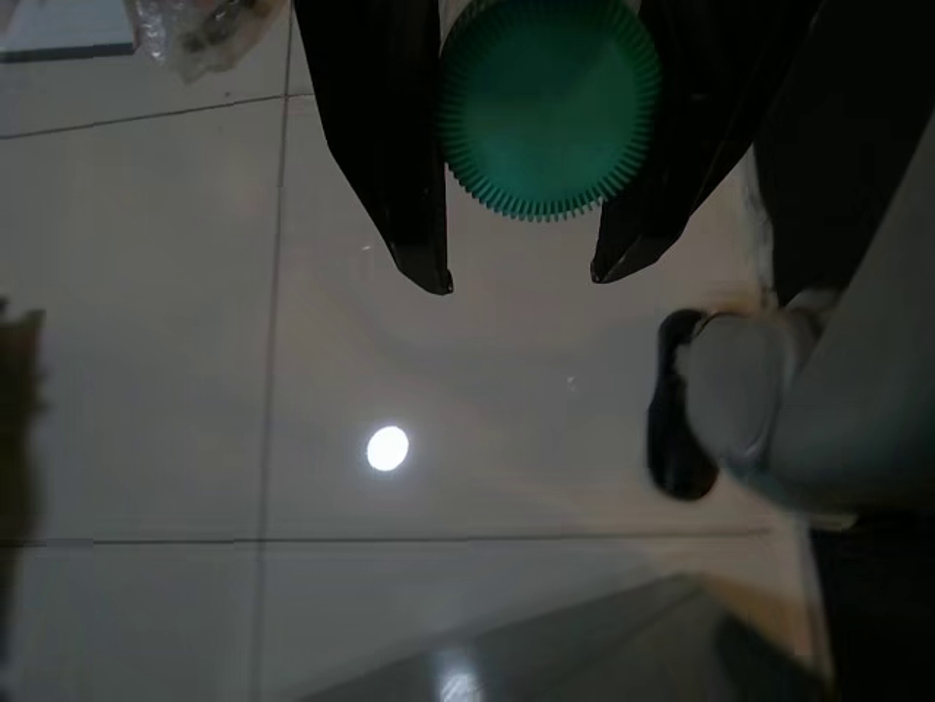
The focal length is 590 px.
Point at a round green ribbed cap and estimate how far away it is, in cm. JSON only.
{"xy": [550, 81], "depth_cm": 7.3}
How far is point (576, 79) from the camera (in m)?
0.073
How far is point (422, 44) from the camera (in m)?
0.068
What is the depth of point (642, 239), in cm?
9.0
